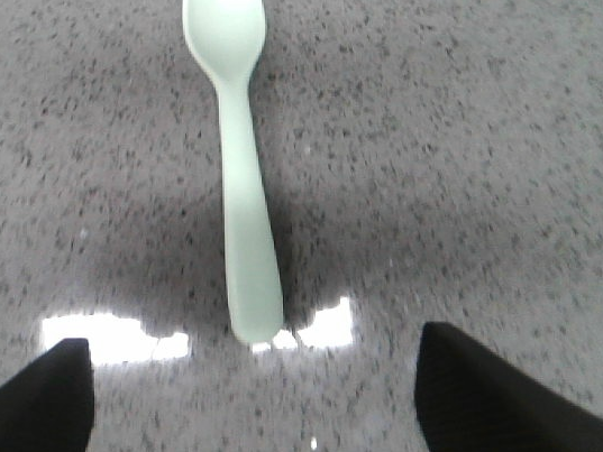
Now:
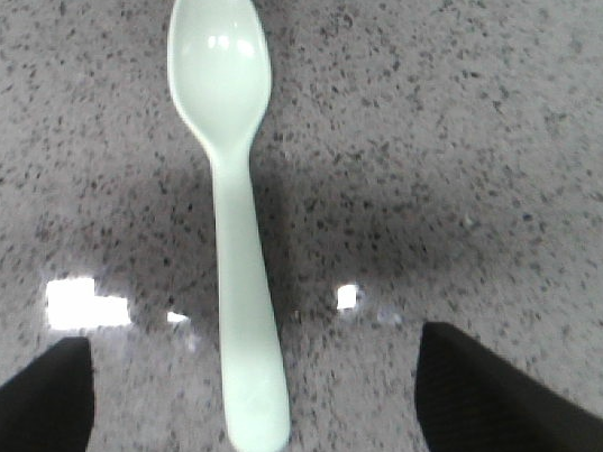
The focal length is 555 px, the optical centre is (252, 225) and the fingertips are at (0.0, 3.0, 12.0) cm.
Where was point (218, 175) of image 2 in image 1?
[222, 101]
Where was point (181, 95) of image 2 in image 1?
[191, 29]
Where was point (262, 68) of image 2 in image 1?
[259, 14]
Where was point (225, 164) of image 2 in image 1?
[228, 91]
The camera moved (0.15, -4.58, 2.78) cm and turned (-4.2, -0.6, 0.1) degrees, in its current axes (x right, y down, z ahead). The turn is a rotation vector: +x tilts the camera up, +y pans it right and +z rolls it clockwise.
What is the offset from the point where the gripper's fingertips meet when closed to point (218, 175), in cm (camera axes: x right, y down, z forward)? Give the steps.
Match in image 1: (222, 101)
Lens distortion: small
Without the rotation = (222, 101) rotated by (4.2, 0.6, -0.1) degrees = (227, 58)
Shift in y = 58 - 175 = -117 px
Pixels from centre = 58 - 225 = -167 px
Depth = (focal length * move down - pixels from centre * move ahead) / shift = (555 * (-4.58) - (-167) * 2.78) / (-117) = (-2541.9 - (-464.26)) / (-117) = -2077.64 / (-117) = 17.8 cm
Right of the camera = (x - centre x) * depth / focal length = (218 - 252) * 17.8 / 555 = -1.1 cm
Down from the camera = (y - centre y) * depth / focal length = (175 - 225) * 17.8 / 555 = -1.6 cm
From the fingertips = (right, down, depth) - fingertips = (-1.1, -1.6, 17.8) - (0.0, 3.0, 12.0) = (-1.1, -4.6, 5.8) cm
Between the fingers? no
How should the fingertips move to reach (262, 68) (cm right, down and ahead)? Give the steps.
Match in image 1: (259, 14)
Lens distortion: small
Without the rotation = (259, 14) rotated by (4.2, 0.6, -0.1) degrees = (265, -34)
Shift in y = -34 - 68 = -102 px
Pixels from centre = -34 - 225 = -259 px
Depth = (focal length * move down - pixels from centre * move ahead) / shift = (555 * (-4.58) - (-259) * 2.78) / (-102) = (-2541.9 - (-720.02)) / (-102) = -1821.88 / (-102) = 17.9 cm
Right of the camera = (x - centre x) * depth / focal length = (262 - 252) * 17.9 / 555 = 0.3 cm
Down from the camera = (y - centre y) * depth / focal length = (68 - 225) * 17.9 / 555 = -5.1 cm
From the fingertips = (right, down, depth) - fingertips = (0.3, -5.1, 17.9) - (0.0, 3.0, 12.0) = (0.3, -8.1, 5.9) cm
Between the fingers? no
